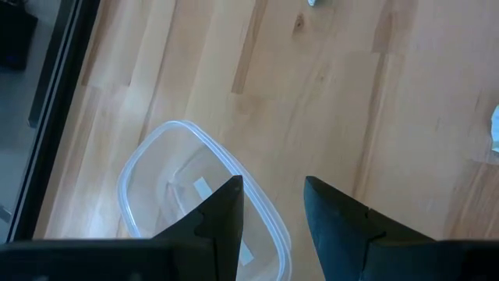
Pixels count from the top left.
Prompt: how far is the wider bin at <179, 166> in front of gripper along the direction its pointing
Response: 11.7 centimeters.

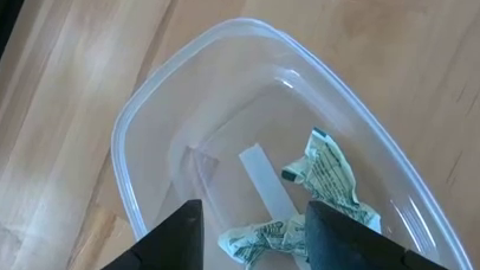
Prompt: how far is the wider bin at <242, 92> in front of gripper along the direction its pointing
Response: 9.5 centimeters.

